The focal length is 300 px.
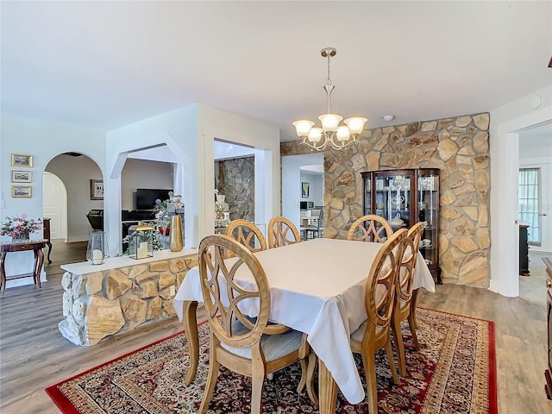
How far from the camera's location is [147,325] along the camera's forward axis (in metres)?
3.00

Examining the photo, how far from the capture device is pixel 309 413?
5.63ft

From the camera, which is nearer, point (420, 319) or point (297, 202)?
point (420, 319)

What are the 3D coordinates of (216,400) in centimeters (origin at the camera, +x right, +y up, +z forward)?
(-36, -118, 183)

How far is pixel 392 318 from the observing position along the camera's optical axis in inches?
79.0

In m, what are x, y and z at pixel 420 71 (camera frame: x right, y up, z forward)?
(1.28, 1.20, 2.65)

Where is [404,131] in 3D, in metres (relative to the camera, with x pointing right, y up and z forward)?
(2.00, 1.17, 4.64)

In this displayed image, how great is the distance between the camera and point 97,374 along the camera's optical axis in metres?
2.10

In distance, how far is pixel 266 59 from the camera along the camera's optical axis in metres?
2.43

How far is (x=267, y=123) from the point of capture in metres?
4.52

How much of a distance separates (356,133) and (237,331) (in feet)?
5.97

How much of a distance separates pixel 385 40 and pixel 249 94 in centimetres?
153

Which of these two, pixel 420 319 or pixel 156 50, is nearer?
pixel 156 50

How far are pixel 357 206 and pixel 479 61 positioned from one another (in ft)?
9.46

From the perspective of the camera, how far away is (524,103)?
3.41 m

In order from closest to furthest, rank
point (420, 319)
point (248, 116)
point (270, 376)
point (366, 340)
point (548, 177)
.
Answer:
point (366, 340), point (270, 376), point (420, 319), point (248, 116), point (548, 177)

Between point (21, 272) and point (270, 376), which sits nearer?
point (270, 376)

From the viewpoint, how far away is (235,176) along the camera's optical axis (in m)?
7.24

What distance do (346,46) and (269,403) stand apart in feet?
8.08

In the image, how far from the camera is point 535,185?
265 inches

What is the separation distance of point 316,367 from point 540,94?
3598 mm

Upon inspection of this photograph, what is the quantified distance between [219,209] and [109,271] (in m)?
2.28

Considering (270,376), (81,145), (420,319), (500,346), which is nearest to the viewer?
(270,376)
